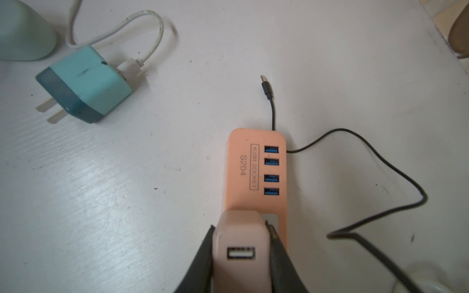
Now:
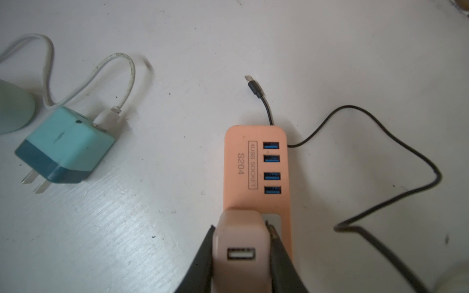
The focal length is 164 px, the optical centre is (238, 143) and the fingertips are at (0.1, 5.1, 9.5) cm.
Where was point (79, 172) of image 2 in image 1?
[95, 112]
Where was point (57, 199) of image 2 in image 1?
[65, 135]
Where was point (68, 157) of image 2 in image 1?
[89, 93]
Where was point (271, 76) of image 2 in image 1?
[281, 85]
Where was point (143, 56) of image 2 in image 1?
[170, 21]
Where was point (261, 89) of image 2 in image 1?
[272, 92]
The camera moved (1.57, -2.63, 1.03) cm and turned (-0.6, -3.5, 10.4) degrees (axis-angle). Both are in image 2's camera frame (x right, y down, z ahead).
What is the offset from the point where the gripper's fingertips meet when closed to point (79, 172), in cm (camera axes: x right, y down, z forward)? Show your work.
In image 1: (95, 112)
Lens distortion: small, but non-square pixels can throw off triangulation
Depth: about 13.3 cm
Right of the camera: about -12.9 cm
Down from the camera: about 2.2 cm
From the fingertips = (right, down, depth) - fingertips = (-12.9, 2.2, 13.3) - (0.1, 5.1, 9.5) = (-13.0, -2.9, 3.8) cm
Would closing now pinch that exact spot? no
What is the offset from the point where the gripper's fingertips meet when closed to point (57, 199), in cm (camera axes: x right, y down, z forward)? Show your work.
In image 1: (65, 135)
Lens distortion: small, but non-square pixels can throw off triangulation
Depth: about 14.0 cm
Right of the camera: about -15.5 cm
Down from the camera: about 4.4 cm
From the fingertips = (right, down, depth) - fingertips = (-15.5, 4.4, 14.0) - (0.1, 5.1, 9.5) = (-15.6, -0.7, 4.5) cm
Would closing now pinch that exact spot? no
